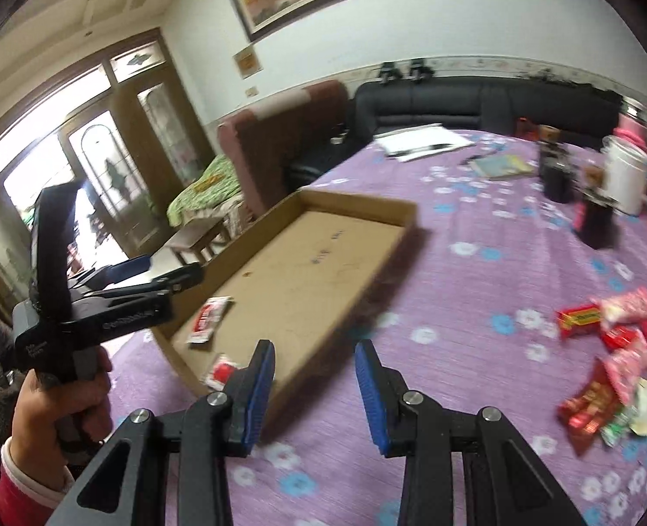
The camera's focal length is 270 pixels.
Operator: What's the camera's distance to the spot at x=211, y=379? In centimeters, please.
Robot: ~22.0 centimeters.
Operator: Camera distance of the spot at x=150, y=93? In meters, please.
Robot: ~2.146 meters.
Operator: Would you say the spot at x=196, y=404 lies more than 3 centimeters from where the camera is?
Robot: Yes.
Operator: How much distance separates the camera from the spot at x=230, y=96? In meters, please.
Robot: ~2.322 meters.
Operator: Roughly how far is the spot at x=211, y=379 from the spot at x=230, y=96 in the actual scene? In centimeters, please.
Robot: ~296.1 centimeters.
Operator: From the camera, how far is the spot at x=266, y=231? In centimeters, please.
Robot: ~38.7 centimeters.
